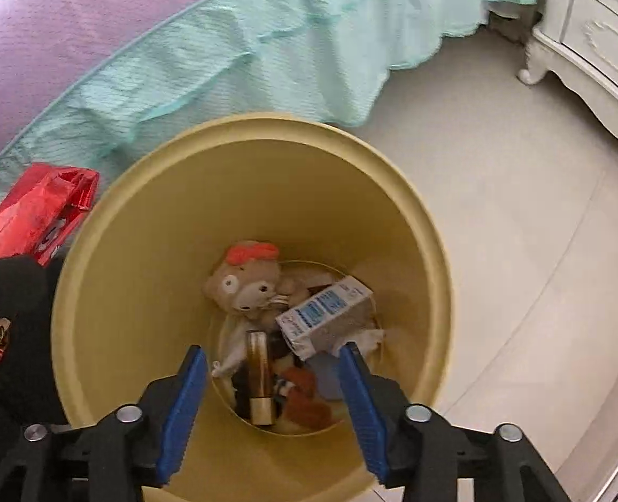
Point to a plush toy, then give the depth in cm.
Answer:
(242, 285), 37.9 cm

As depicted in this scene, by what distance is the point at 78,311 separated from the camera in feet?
0.71

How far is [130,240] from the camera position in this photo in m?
0.27

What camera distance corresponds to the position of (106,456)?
53 mm

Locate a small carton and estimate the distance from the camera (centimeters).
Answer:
(325,317), 38.2 centimeters

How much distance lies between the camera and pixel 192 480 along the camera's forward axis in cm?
18.9

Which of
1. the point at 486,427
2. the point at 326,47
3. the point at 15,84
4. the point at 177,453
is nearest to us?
the point at 177,453

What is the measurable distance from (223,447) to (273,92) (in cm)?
37.9

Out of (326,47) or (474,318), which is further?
(474,318)

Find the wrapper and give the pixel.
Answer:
(31,215)

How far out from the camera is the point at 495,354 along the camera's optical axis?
1.294 feet

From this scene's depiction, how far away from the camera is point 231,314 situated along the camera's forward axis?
0.41 metres

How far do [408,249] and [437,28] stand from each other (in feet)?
1.34

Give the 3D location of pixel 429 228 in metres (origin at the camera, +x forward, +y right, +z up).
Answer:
(0.190, 0.073, 0.014)

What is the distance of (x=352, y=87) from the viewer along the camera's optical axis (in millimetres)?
367

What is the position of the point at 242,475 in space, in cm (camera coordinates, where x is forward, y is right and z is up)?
(23.6, -5.3, -19.7)

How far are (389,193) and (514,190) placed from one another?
417mm

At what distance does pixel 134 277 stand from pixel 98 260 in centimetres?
5.1

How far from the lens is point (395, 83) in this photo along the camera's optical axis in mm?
607

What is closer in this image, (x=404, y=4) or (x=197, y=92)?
(x=197, y=92)
